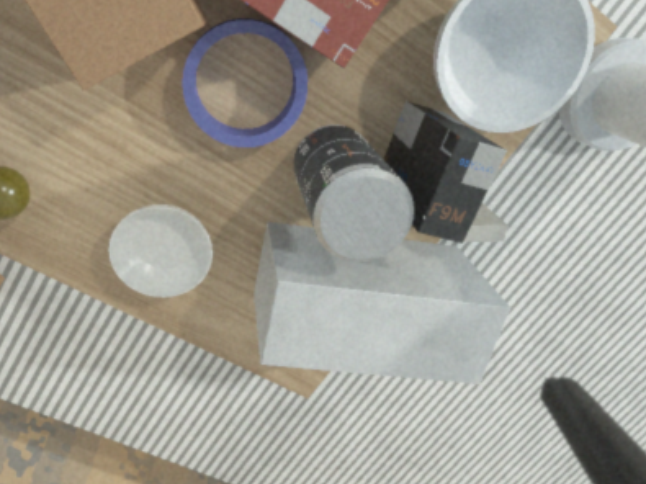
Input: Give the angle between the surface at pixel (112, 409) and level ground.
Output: approximately 0 degrees
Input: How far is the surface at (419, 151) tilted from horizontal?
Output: approximately 90 degrees
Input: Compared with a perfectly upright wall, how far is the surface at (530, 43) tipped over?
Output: approximately 39 degrees
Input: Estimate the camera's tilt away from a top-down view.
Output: approximately 28 degrees
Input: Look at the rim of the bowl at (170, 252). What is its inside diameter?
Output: approximately 8.1cm
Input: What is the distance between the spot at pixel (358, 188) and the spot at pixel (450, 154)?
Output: approximately 6.4cm
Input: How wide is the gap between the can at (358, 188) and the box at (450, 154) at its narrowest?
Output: approximately 0.9cm
